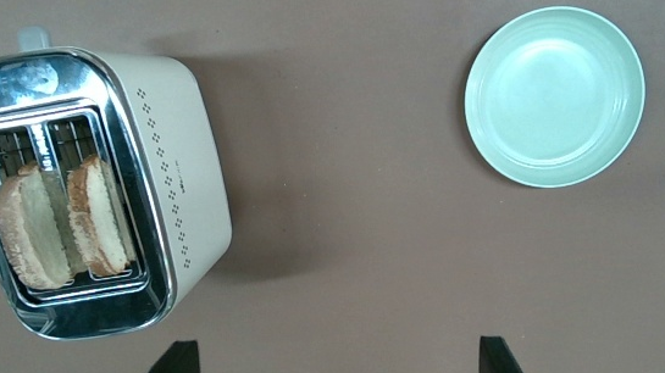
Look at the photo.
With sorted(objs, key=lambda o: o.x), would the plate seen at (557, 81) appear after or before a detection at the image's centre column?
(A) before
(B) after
(B)
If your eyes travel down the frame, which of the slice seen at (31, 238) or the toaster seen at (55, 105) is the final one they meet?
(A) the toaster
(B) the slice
(B)
